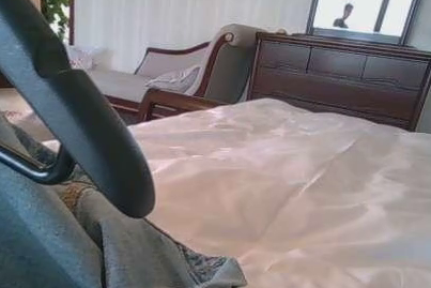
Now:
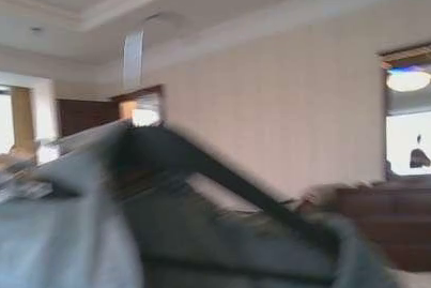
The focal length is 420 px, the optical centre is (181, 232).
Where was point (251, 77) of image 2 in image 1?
out of view
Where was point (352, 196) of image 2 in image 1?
[271, 43]
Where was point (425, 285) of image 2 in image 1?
[327, 119]
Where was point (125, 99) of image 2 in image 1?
out of view
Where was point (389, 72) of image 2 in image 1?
out of view
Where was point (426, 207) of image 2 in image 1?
[339, 66]
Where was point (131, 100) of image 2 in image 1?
out of view
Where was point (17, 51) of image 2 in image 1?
out of view
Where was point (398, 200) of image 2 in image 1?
[314, 54]
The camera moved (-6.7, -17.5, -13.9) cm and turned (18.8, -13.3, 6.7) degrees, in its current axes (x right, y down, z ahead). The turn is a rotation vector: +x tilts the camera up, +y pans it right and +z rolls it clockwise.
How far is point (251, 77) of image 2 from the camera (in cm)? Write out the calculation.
Same point in image 1: out of view, so can't triangulate
Estimated depth ≈ 399.4 cm
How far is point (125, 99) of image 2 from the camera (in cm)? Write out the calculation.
Same point in image 1: out of view, so can't triangulate
Estimated depth ≈ 511.9 cm
